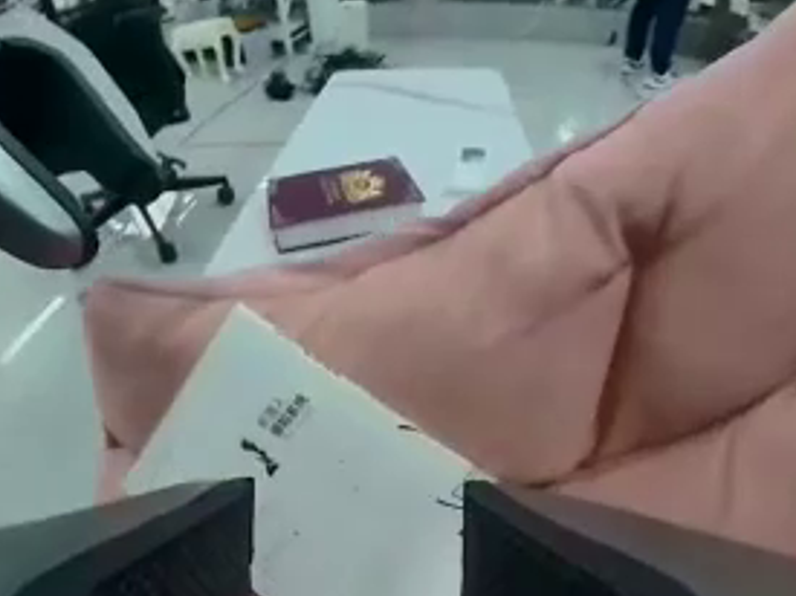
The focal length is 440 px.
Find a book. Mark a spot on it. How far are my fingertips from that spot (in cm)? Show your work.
Where the fingertips would meet: pixel (332, 480), depth ≈ 10.7 cm
Book: pixel (328, 206), depth ≈ 61.4 cm
Forward = object depth − fingertip depth = 61.4 − 10.7 = 50.7 cm
Right of the fingertips ≈ -3.6 cm
Down from the fingertips ≈ -14.7 cm
Distance = √(forward² + right² + down²) = √(50.7² + (-3.6)² + (-14.7)²) = 52.9 cm
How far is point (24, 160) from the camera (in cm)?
12.5
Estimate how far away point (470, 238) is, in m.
0.262
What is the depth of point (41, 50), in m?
0.147
